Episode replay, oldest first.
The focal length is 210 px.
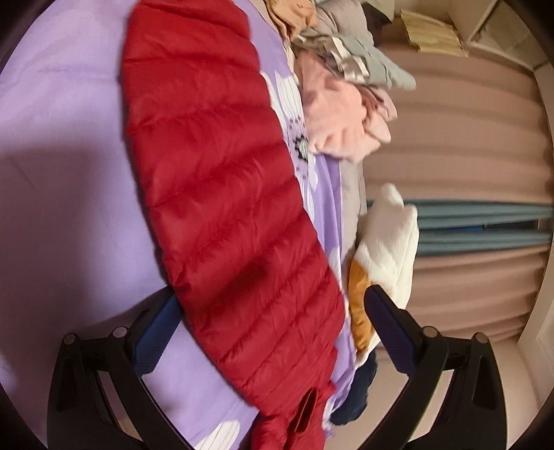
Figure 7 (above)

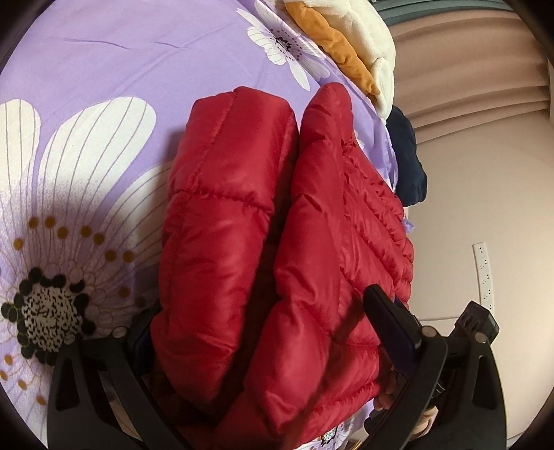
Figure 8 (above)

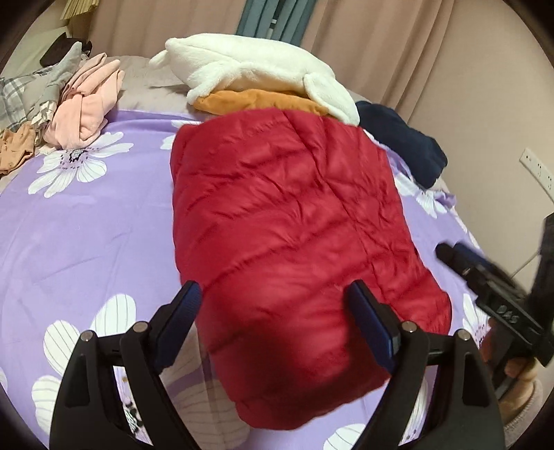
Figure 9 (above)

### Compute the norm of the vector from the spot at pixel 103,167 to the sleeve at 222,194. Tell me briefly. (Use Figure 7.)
About 2.6 inches, straight-line.

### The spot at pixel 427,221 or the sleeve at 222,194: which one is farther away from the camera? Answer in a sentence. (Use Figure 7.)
That's the spot at pixel 427,221.

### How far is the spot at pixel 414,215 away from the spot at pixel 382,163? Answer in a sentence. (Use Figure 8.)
The distance is about 32.8 inches.

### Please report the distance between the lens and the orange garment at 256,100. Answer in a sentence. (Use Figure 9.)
It's about 15.7 inches away.

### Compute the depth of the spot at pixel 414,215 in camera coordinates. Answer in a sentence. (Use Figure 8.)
I'd estimate 45.3 inches.

